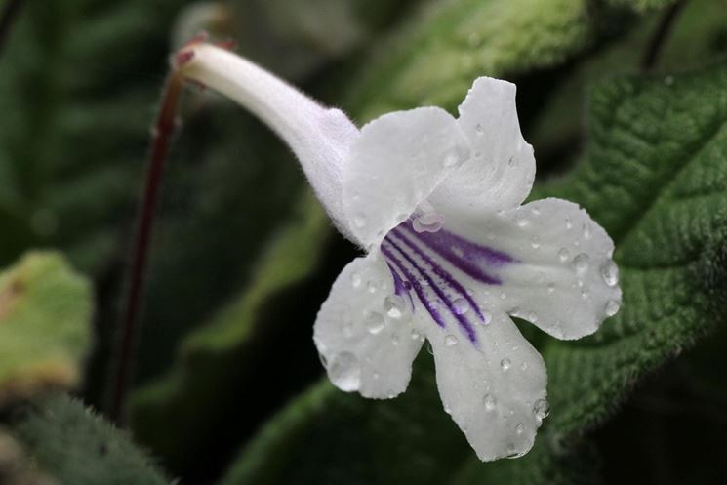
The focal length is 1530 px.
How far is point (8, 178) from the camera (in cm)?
17.6
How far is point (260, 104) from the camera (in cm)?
11.1
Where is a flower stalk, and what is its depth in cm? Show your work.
Position in the image: (142, 241)
Edge pixels: (113, 417), (178, 62)
Apparent size = √((178 − 113)² + (417 − 62)²) = 361 px
True size ≈ 3.1 cm
Distance = focal length × true size / apparent size = 1530 × 3.1 / 361 = 13.1 cm
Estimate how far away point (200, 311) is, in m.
0.17
